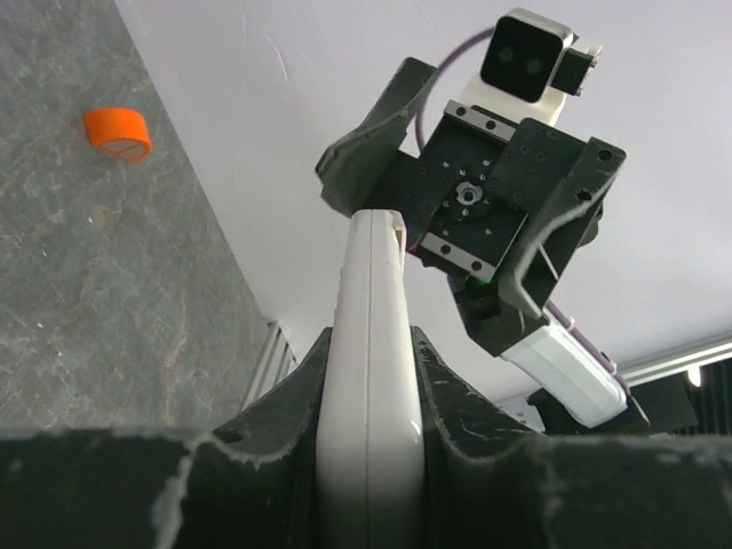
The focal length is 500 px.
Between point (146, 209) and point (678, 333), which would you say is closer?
point (146, 209)

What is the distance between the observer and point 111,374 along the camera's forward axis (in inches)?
15.56

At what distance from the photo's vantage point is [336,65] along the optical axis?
0.69m

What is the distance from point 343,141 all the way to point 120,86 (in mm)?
453

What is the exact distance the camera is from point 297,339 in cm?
83.1

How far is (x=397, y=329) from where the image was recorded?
0.335 feet

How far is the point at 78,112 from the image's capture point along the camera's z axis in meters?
0.47

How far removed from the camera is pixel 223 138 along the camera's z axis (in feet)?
2.35

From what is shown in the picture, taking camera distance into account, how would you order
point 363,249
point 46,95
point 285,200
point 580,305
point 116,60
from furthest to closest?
point 580,305, point 285,200, point 116,60, point 46,95, point 363,249

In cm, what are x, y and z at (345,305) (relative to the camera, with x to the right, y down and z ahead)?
(-0.4, 0.7, 11.3)

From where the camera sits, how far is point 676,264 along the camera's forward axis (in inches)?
30.94

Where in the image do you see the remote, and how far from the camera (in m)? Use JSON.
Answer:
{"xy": [368, 344], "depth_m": 0.096}

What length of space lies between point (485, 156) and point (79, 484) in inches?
11.76

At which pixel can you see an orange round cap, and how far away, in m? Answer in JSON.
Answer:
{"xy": [117, 130], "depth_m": 0.477}

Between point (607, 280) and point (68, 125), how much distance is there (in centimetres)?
76.4

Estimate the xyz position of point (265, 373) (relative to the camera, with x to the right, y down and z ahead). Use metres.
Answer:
(-0.142, 0.140, 0.705)

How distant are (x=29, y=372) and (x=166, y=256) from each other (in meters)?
0.23

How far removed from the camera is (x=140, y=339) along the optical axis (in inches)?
17.55

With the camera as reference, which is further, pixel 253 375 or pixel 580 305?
pixel 580 305
